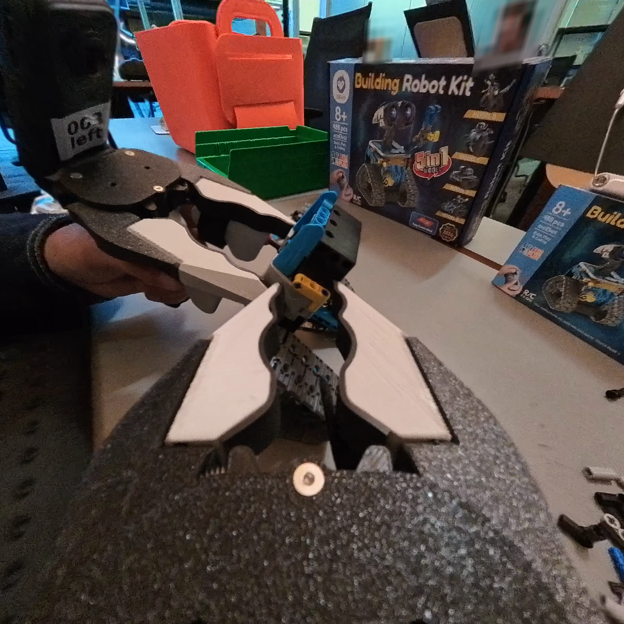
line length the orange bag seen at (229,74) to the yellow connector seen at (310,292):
68.0 cm
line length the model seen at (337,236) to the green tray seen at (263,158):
44.9 cm
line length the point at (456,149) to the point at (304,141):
47.1 cm
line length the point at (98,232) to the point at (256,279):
8.9 cm
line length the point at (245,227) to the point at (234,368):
15.9 cm
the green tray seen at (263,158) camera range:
50.9 cm
